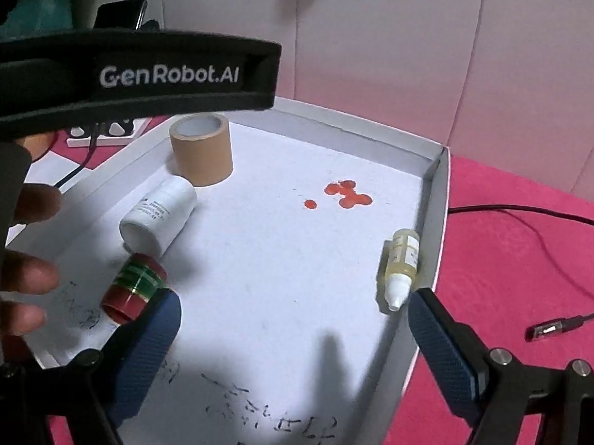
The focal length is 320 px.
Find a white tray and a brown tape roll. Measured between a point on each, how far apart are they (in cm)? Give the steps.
White tray: at (269, 407), depth ≈ 14.2 cm
Brown tape roll: at (200, 139), depth ≈ 24.2 cm
Offset across the image ≈ 17.0 cm
Depth offset = 24.2 − 14.2 = 10.0 cm
Straight-line distance = √(offset across the image² + depth offset²) = √(17.0² + 10.0²) = 19.7 cm
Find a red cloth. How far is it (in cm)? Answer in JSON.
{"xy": [510, 272], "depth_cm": 21.5}
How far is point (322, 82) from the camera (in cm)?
35.6
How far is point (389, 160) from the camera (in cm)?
30.3
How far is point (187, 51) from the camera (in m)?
0.062
